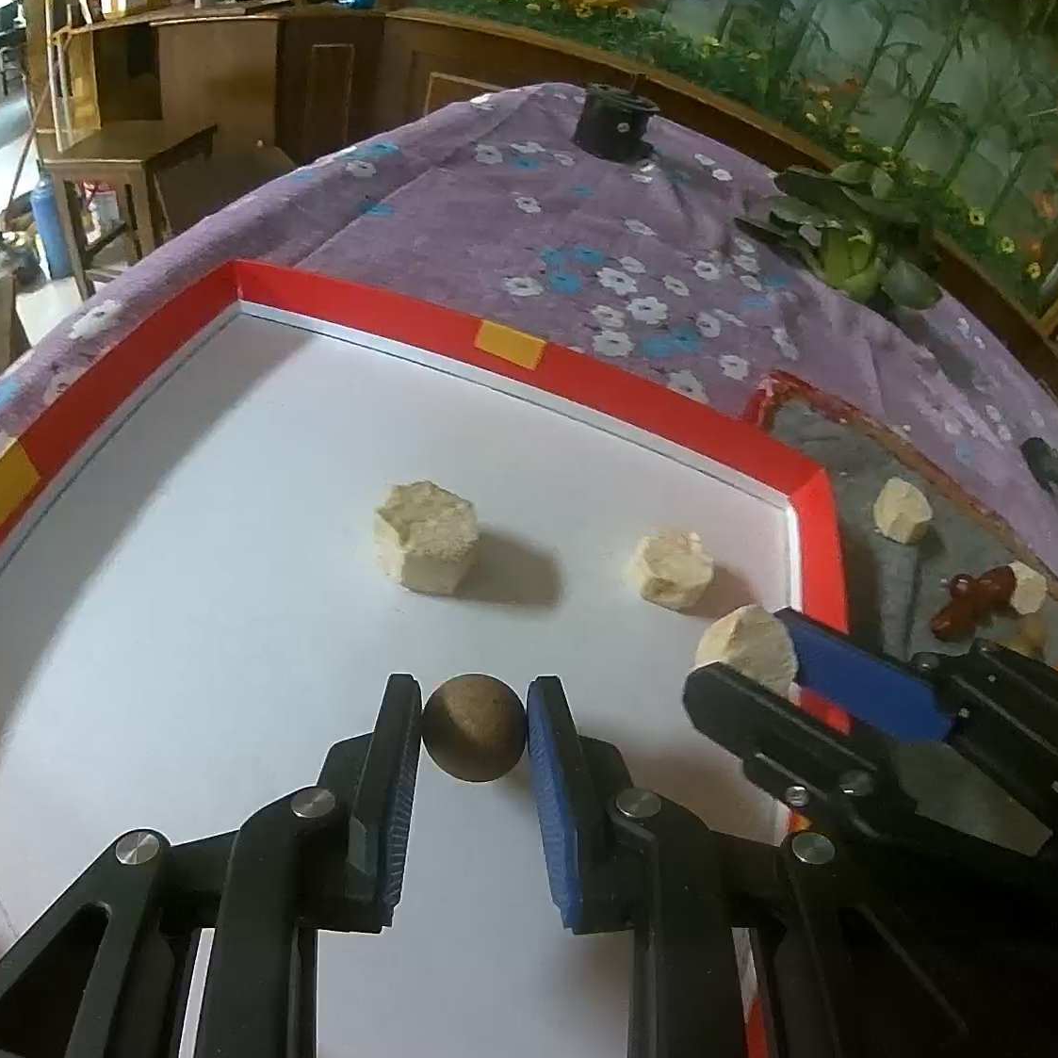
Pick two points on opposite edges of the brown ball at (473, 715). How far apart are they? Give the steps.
Real span ≈ 2.3 cm
Edge pixels: (473, 674), (473, 782)
Apparent span = 782 − 674 = 108 px
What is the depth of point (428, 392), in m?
0.215
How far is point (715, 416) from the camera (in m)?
0.201
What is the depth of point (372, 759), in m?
0.091
